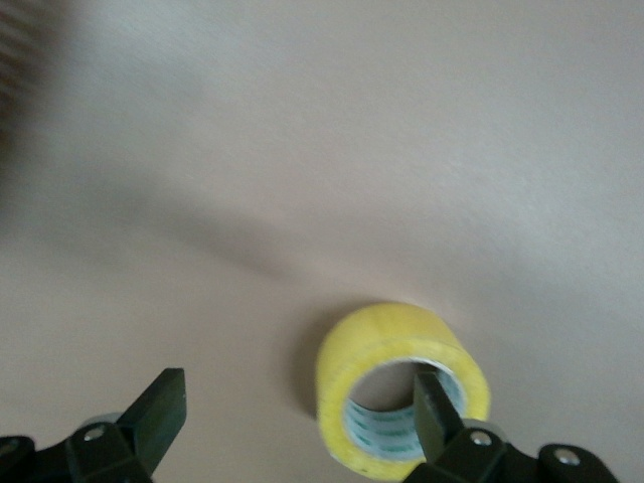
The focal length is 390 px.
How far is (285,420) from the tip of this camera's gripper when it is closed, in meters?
0.157

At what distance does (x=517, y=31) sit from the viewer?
0.233m

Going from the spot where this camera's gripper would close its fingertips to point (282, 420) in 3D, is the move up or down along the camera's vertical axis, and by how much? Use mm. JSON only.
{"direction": "down", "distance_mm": 73}

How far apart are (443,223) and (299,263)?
10.1 centimetres

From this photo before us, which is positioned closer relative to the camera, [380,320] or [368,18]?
[368,18]

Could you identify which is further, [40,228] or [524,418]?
[524,418]

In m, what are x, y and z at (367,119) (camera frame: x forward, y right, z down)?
(0.243, 0.027, -0.079)

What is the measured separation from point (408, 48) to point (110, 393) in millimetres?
315

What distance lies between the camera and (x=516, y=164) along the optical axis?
256mm

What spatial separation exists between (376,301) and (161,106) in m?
0.190

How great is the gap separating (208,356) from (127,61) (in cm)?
20.0

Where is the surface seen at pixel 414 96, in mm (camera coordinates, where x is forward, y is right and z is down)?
(241, 55, -93)

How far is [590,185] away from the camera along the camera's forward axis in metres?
0.262

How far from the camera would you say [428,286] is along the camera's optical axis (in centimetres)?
27.7

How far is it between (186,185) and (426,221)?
15.9 cm

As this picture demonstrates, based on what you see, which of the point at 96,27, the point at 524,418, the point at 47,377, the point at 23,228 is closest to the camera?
the point at 96,27

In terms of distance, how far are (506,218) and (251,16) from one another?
8.14 inches

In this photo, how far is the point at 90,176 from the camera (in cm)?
24.5

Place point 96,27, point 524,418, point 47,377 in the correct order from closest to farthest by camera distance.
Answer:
point 96,27, point 47,377, point 524,418

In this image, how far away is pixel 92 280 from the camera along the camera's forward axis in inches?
10.37

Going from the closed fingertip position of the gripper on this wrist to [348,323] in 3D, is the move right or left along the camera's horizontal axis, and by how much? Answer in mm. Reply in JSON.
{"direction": "right", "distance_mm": 27}

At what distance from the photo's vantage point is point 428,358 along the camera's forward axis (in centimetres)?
23.9

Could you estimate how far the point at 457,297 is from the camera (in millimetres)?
281

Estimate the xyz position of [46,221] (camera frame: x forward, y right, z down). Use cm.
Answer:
(25.1, -18.1, -1.6)

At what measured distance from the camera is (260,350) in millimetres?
284

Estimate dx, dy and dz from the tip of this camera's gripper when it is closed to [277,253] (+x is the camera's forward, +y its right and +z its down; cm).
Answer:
(10.1, -2.2, -5.7)
